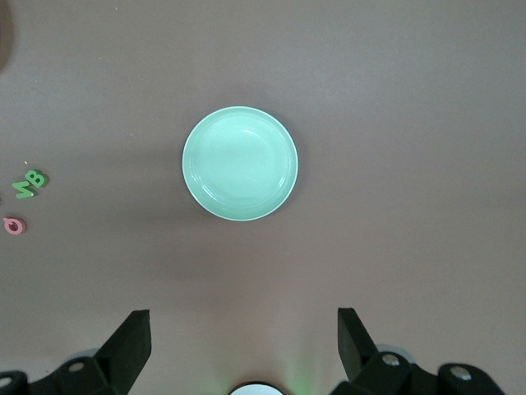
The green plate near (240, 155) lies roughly 0.421 meters from the fingertips.
